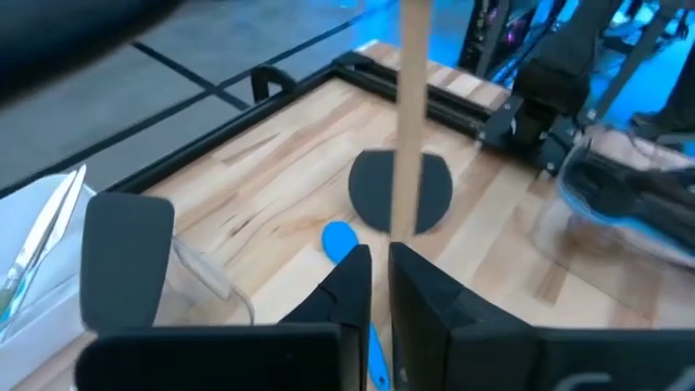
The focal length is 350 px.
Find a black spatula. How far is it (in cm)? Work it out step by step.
Location: (128, 218)
Edges: (81, 259), (165, 269)
Span in the image = √((165 − 81)² + (269 − 259)²) = 85 px
Real span ≈ 7.3 cm
Depth = focal length × real span / span in the image = 350 × 7.3 / 85 = 30.1 cm
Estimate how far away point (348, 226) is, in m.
0.443
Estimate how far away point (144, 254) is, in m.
0.293
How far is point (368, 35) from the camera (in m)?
2.824
